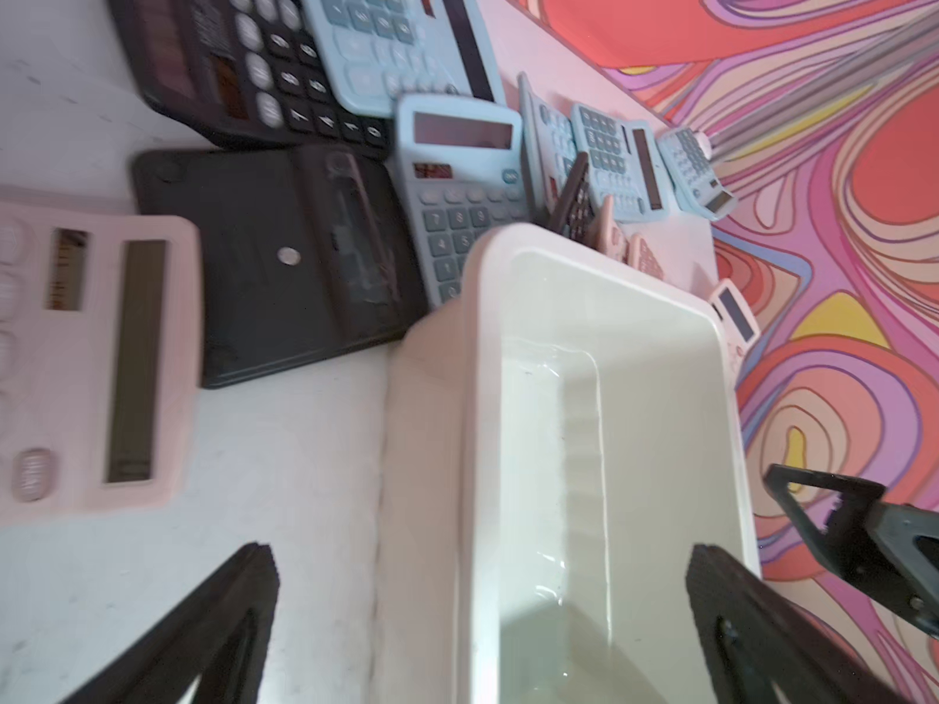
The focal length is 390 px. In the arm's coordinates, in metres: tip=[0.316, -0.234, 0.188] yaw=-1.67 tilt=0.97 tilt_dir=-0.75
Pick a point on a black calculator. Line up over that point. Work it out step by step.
Black calculator: at (224, 60)
Spot straight below the gripper: (298, 503)
Offset right in the image ~ -0.069 m
Offset up in the image ~ 0.220 m
Image right, in the arm's axes = (cos(yaw), sin(yaw)) = (cos(-1.67), sin(-1.67)) = (-0.099, -0.995)
Image up, in the arm's axes = (-sin(yaw), cos(yaw)) = (0.995, -0.099)
Move = offset right * image right + offset up * image up = -0.069 * (-0.099, -0.995) + 0.220 * (0.995, -0.099) = (0.226, 0.047) m
Target = tip + move = (0.316, -0.234) + (0.226, 0.047) = (0.542, -0.187) m
Distance to move = sqrt(0.226**2 + 0.047**2) = 0.231 m
Lined up to begin with (within 0.02 m)? 0.231 >= 0.02, so no
